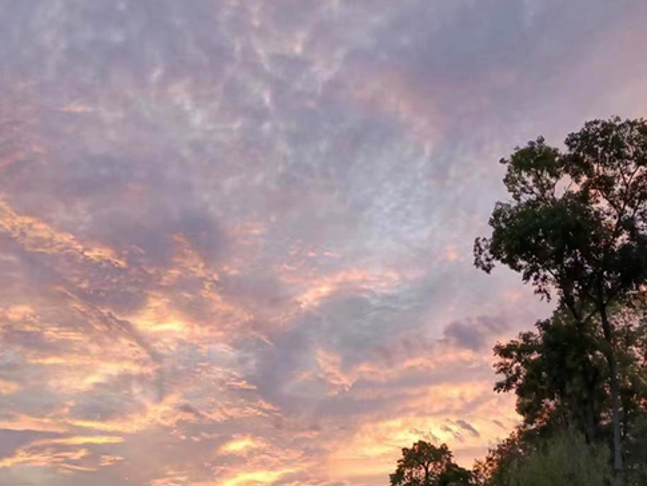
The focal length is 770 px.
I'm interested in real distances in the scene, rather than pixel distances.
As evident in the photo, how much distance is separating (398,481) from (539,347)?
126ft

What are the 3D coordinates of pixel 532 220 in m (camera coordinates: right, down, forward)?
(5.81, -0.58, 21.23)

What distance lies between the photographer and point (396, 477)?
59.8m

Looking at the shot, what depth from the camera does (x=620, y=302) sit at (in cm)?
2330

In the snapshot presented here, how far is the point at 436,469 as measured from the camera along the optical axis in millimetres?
58850

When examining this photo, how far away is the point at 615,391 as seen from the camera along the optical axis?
2075 centimetres

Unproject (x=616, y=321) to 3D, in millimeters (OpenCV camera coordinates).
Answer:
(12420, 3313, 31876)

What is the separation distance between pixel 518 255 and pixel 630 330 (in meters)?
11.7

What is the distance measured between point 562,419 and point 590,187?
15.4 meters

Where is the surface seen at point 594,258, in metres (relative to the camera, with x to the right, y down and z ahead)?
(7.66, 0.45, 21.50)

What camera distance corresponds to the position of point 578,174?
74.2 ft

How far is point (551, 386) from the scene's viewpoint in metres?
25.0

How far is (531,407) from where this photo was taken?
34.8 meters

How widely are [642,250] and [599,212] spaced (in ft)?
5.31

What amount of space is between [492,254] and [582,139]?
411cm

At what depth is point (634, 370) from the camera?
116 ft

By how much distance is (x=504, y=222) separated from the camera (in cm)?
2225
